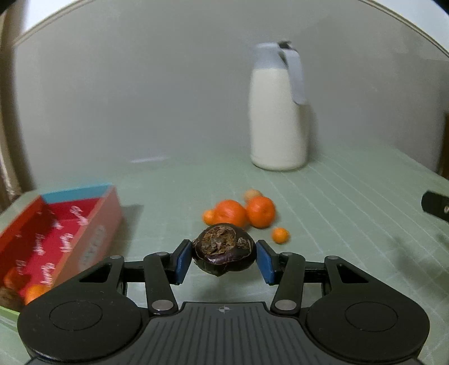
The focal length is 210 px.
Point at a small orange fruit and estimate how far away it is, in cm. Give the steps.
Position in the image: (261, 209)
Edges: (259, 196), (262, 228)
Size in pixels = sqrt((262 - 259)**2 + (228 - 196)**2) = 32 px
Real size ~ 4.1 cm
Depth = focal length * real size / size in pixels = 210 * 4.1 / 32 = 26.9 cm
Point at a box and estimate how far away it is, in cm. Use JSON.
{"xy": [64, 231], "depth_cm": 27.5}
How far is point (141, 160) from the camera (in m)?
0.531
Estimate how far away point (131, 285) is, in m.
0.191
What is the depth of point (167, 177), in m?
0.455
